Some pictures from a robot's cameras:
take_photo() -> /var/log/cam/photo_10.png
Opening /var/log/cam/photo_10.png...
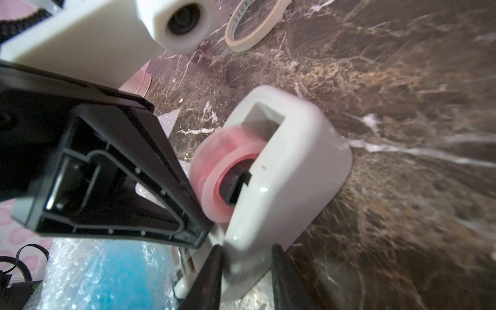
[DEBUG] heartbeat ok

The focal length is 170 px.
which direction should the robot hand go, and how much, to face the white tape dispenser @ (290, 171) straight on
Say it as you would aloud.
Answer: Right: two centimetres; up: five centimetres.
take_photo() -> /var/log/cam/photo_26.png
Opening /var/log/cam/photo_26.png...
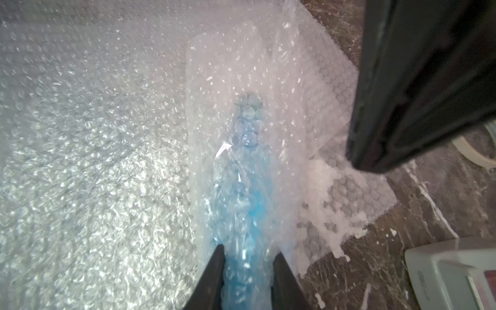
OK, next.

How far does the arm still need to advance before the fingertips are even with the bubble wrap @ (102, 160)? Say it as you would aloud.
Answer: Seven centimetres.
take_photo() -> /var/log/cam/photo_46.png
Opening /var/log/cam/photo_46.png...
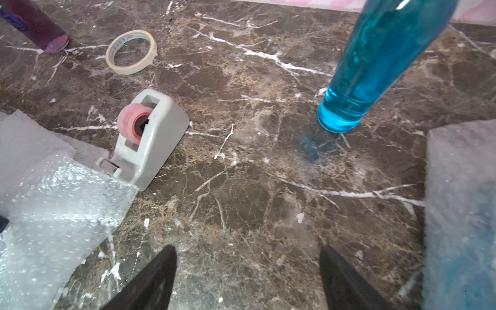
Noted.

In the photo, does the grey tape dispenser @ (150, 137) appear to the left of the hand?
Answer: Yep.
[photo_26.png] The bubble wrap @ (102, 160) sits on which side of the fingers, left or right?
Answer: Left.
